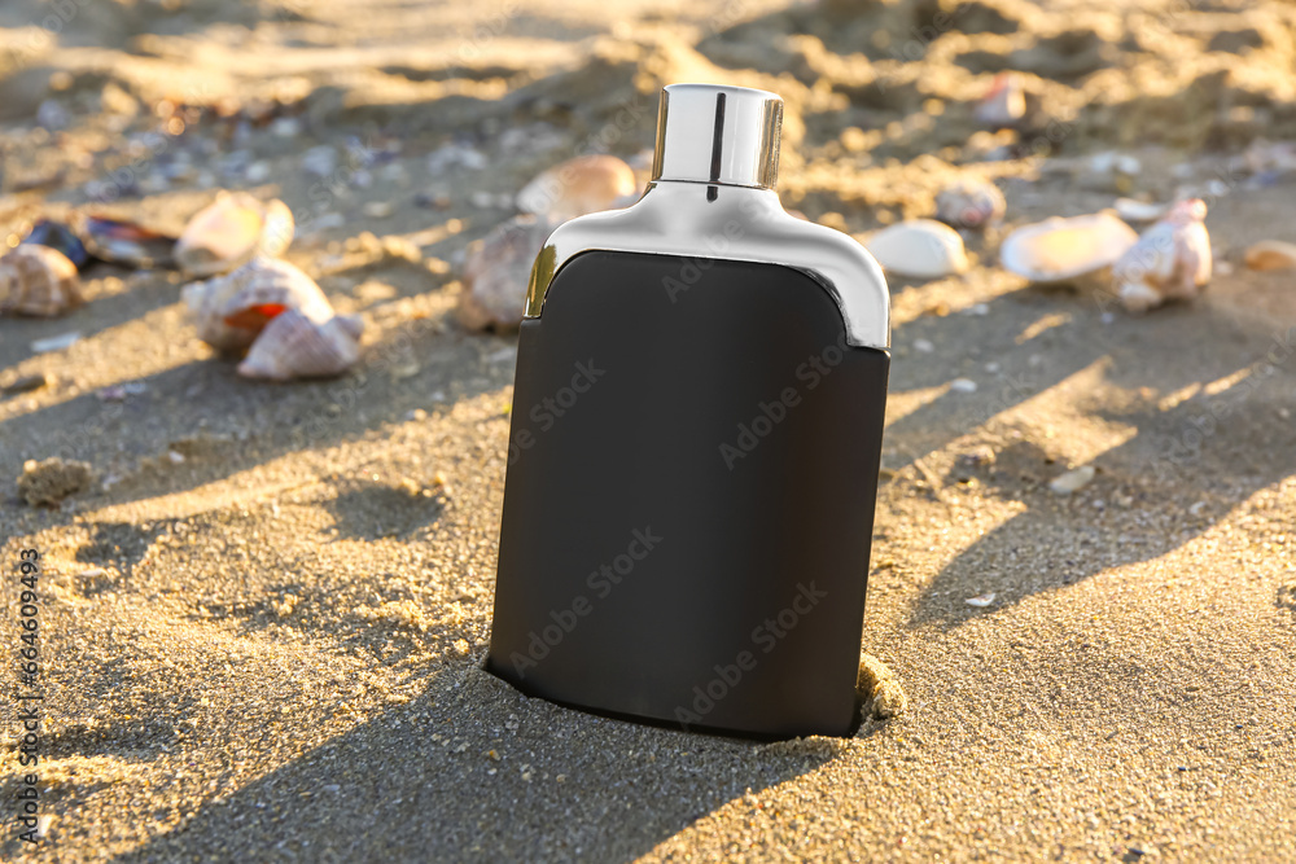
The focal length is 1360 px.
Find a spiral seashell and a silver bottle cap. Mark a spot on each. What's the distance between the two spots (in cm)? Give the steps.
Spiral seashell: pixel (252, 302), depth ≈ 51.5 cm
Silver bottle cap: pixel (718, 135), depth ≈ 27.2 cm
Offset in the image plane ≈ 16.4 cm
Depth offset = 51.5 - 27.2 = 24.3 cm
Total distance = √(offset in the image plane² + depth offset²) = √(16.4² + 24.3²) = 29.3 cm
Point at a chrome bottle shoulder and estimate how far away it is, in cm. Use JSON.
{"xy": [730, 241], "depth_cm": 27.1}
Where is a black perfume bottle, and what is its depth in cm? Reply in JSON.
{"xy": [695, 447], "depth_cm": 27.7}
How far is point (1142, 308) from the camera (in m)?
0.560
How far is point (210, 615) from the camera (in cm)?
34.6
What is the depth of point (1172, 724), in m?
0.293
